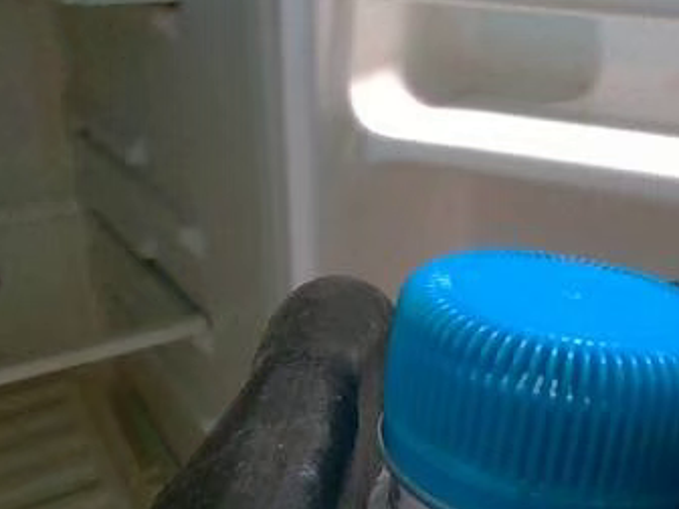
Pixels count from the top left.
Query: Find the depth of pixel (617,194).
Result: about 7.8 inches
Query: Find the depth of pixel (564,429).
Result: about 2.3 inches
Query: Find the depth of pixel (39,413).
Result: about 26.6 inches
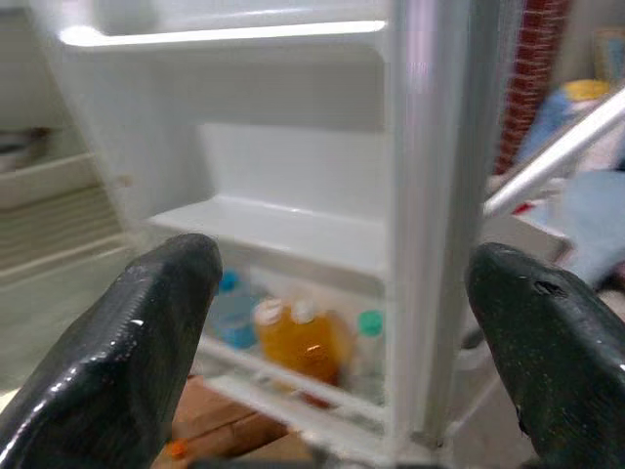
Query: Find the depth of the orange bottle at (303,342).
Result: about 21.4 inches
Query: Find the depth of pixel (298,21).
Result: about 11.6 inches
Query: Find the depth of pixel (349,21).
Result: about 10.8 inches
